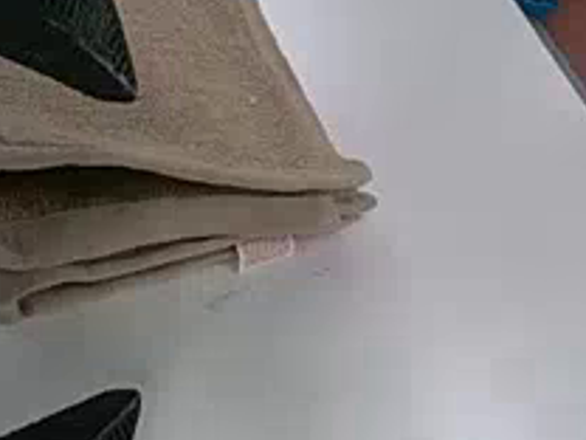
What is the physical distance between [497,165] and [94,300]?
241 millimetres

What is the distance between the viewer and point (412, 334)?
279 mm

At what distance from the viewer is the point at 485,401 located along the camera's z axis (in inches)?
10.82

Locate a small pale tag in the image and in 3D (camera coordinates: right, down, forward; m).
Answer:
[266, 252], at (-0.011, 0.014, 0.272)

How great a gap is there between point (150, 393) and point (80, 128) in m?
0.111

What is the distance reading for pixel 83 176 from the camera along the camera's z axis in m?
0.252

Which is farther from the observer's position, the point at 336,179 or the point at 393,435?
the point at 336,179

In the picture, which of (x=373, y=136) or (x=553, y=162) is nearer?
(x=373, y=136)

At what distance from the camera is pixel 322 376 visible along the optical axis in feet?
0.828

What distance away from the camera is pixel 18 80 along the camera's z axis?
0.869 feet

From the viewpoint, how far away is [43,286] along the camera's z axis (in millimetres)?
229

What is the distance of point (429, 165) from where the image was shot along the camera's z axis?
338 mm

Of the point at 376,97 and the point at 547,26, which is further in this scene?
the point at 547,26

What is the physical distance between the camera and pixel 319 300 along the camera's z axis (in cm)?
27.0

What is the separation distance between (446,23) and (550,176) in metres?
0.126

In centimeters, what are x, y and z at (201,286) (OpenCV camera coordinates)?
(-3.6, 2.7, 25.3)

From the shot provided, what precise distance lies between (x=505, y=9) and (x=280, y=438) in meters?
0.368

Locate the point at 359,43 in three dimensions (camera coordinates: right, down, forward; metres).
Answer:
(0.040, -0.105, 0.366)
